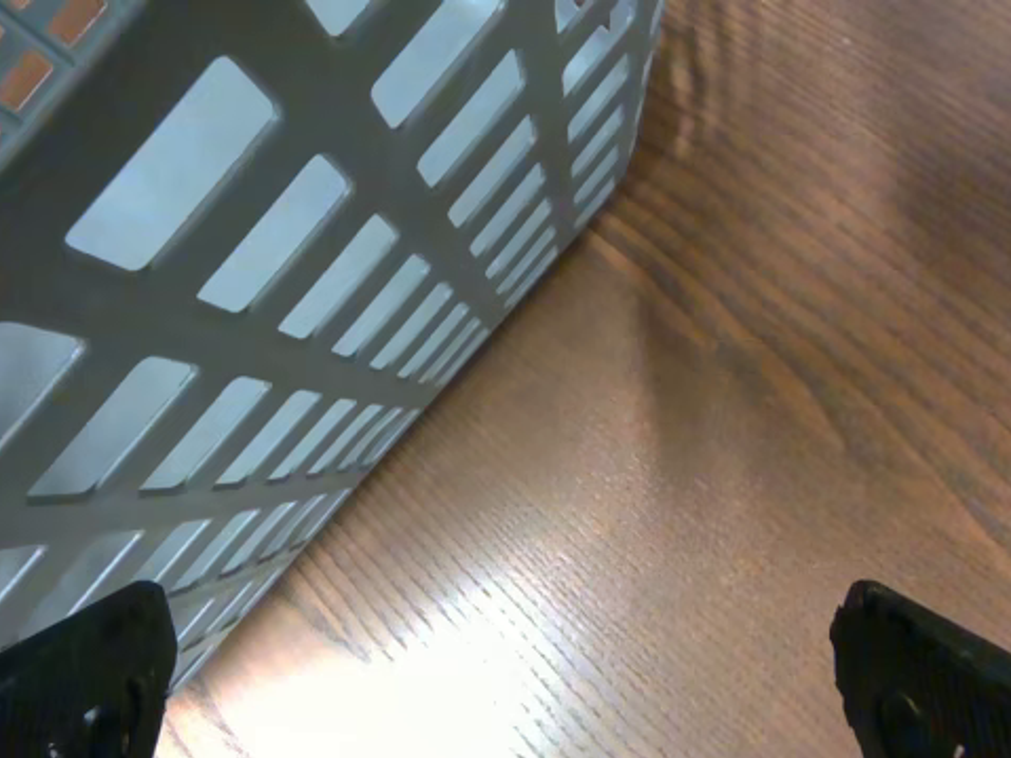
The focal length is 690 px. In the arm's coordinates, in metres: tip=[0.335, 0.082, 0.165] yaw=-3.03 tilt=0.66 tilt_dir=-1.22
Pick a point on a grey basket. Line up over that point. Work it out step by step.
Grey basket: at (180, 260)
Where the gripper would land: (572, 552)
Error right in the picture ≈ -0.033 m
Error up in the picture ≈ 0.045 m
Picture right, in the arm's axes = (cos(yaw), sin(yaw)) = (cos(-3.03), sin(-3.03)) = (-0.994, -0.111)
Picture up, in the arm's axes = (-sin(yaw), cos(yaw)) = (0.111, -0.994)
Move = error right · picture right + error up · picture up = -0.033 · (-0.994, -0.111) + 0.045 · (0.111, -0.994) = (0.038, -0.041) m
Target = tip + move = (0.335, 0.082) + (0.038, -0.041) = (0.373, 0.041) m
Distance to move = √(0.038² + (-0.041)²) = 0.056 m
Lined up before the move (within 0.02 m)? 0.056 ≥ 0.02, so no
